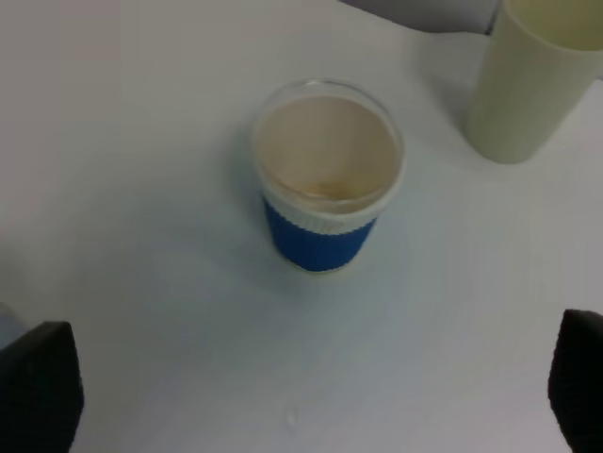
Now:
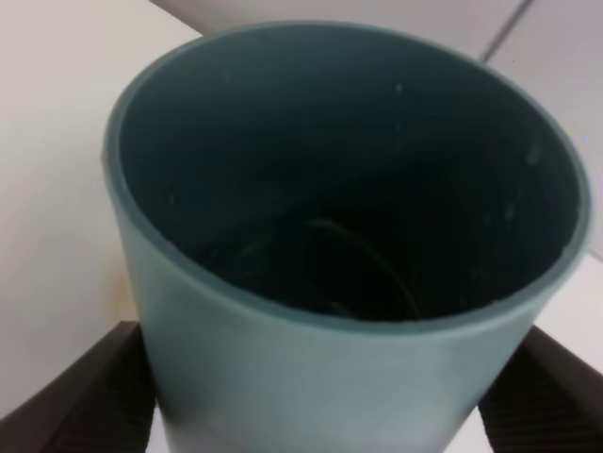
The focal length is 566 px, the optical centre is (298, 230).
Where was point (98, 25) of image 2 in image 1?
out of view
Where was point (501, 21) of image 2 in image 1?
out of view
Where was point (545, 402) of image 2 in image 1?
on the gripper
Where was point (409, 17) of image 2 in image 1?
out of view
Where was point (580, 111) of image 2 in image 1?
out of view
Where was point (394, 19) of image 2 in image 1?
out of view
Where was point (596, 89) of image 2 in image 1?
out of view
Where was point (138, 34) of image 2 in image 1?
out of view
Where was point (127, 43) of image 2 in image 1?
out of view
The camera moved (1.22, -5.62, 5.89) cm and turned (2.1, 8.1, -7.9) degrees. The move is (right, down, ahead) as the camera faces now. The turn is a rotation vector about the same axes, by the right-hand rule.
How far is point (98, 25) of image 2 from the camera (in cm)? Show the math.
Match in image 1: out of view, so can't triangulate
Depth ≈ 40.8 cm
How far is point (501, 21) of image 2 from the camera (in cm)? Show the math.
Match in image 1: out of view, so can't triangulate
Depth ≈ 32.8 cm
